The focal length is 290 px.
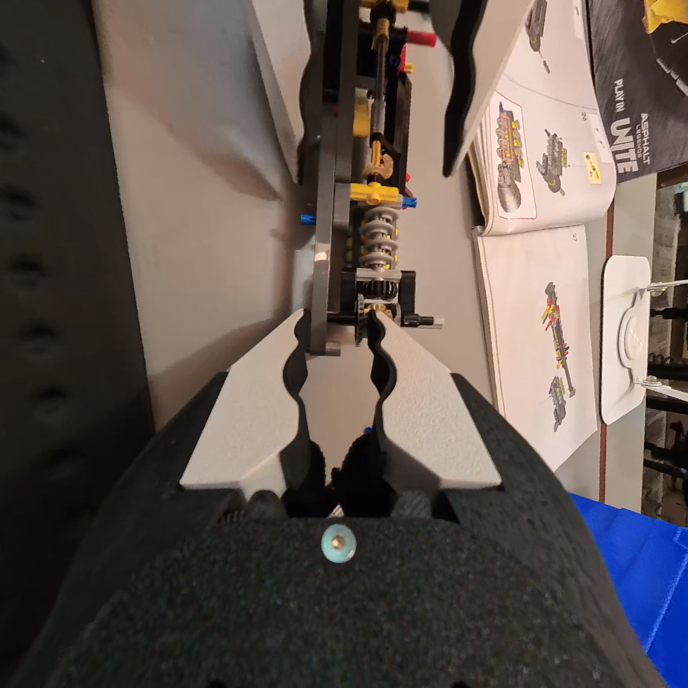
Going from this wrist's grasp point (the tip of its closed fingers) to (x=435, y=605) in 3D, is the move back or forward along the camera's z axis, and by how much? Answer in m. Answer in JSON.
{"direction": "back", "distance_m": 0.110}

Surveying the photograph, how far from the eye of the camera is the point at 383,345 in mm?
107

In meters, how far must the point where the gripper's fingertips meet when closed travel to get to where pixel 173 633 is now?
0.127

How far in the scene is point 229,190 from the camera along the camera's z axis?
0.143 m

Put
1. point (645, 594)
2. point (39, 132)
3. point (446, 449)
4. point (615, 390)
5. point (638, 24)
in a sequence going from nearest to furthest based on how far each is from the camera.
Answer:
point (446, 449) → point (39, 132) → point (645, 594) → point (638, 24) → point (615, 390)

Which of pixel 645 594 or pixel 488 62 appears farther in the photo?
pixel 645 594

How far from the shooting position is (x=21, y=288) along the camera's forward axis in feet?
0.309

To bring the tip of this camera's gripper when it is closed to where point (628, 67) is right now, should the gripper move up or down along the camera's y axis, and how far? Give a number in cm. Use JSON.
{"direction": "up", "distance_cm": 26.8}

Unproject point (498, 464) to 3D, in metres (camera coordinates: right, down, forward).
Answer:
(0.036, 0.028, 0.066)

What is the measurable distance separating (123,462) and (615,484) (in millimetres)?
609

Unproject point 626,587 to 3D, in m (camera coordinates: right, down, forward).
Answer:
(0.226, 0.195, 0.231)

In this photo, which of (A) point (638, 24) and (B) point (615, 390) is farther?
(B) point (615, 390)

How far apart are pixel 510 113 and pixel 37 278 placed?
0.329 m

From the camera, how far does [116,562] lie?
51 millimetres

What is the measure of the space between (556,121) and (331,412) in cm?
33.9

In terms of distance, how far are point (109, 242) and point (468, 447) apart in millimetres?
142

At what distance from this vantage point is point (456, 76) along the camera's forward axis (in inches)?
4.73

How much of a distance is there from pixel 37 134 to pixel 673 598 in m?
0.572

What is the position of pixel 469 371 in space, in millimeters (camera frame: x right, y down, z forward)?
(107, 23, 246)

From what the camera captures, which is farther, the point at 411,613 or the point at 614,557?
the point at 614,557

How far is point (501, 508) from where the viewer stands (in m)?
0.058

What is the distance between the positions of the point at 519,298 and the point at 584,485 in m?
0.291

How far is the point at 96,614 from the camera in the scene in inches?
1.76

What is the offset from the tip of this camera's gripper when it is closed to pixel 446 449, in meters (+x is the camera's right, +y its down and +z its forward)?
(0.026, 0.041, -0.083)

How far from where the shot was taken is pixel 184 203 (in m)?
0.133

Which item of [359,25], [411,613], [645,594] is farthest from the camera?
[645,594]

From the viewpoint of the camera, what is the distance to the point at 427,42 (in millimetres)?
154
